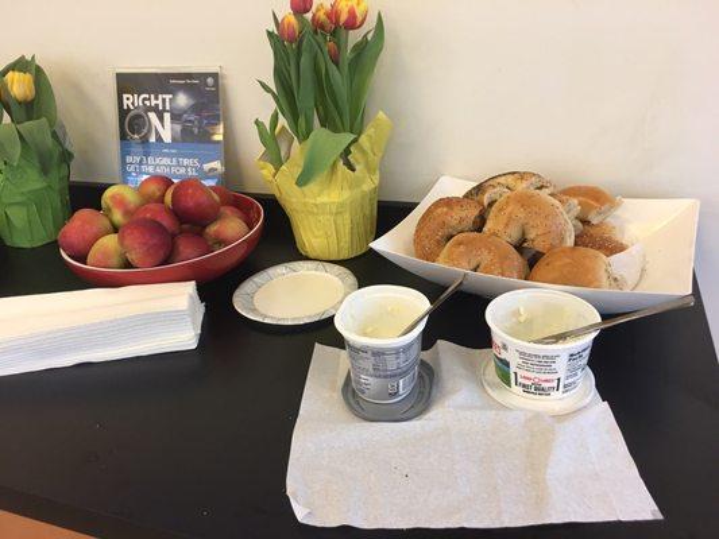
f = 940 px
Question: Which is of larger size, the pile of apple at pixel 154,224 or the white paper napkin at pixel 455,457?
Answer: Looks like the white paper napkin.

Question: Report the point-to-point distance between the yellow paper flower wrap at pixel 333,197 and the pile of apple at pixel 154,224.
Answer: The distance is about 8.9 inches.

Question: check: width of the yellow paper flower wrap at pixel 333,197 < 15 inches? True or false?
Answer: true

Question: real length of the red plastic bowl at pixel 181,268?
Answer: Looks like 9.1 inches.

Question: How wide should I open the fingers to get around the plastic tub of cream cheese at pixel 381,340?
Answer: That'd be about 3.2 inches.

